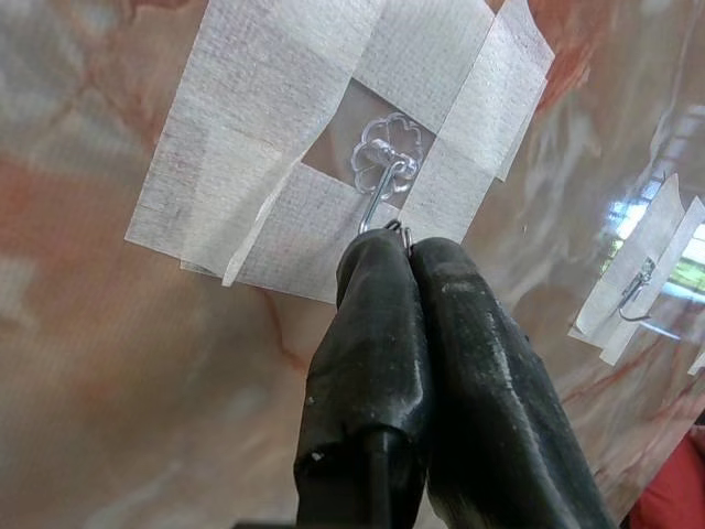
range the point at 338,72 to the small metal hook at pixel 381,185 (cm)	3.3
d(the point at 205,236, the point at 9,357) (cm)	4.7
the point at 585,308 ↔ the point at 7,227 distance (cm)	24.0
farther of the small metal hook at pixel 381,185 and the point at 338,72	small metal hook at pixel 381,185
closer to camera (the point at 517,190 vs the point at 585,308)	point at 517,190
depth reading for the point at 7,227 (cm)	8.3
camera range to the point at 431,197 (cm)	13.6
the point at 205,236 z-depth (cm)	10.4
